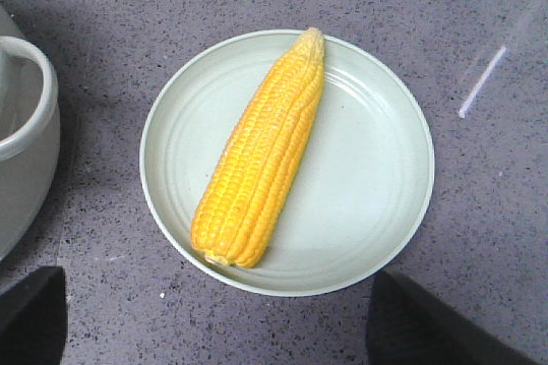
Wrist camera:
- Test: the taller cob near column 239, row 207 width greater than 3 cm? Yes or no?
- Yes.
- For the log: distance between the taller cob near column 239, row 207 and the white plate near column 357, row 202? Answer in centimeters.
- 9.3 cm.
